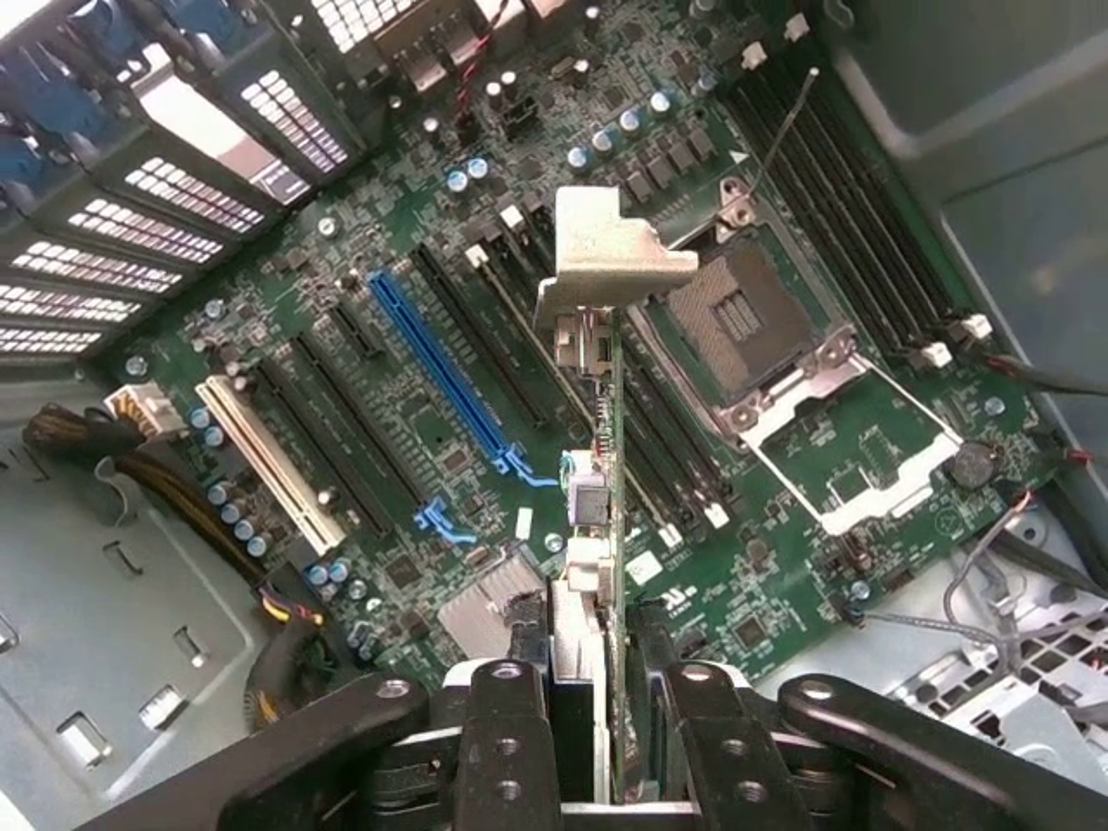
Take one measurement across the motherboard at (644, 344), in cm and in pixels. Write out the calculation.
True size ~ 30.6 cm
Edges: (314, 591), (887, 164)
Apparent size = sqrt((887 - 314)**2 + (591 - 164)**2) = 715 px
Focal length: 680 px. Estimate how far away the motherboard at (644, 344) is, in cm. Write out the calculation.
Depth = focal length * true size / apparent size = 680 * 30.6 / 715 = 29.1 cm
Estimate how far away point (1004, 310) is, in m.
0.284
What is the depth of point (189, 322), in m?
0.284
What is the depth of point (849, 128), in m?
0.286
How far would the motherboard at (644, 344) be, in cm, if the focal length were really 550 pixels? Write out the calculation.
Depth = focal length * true size / apparent size = 550 * 30.6 / 715 = 23.5 cm
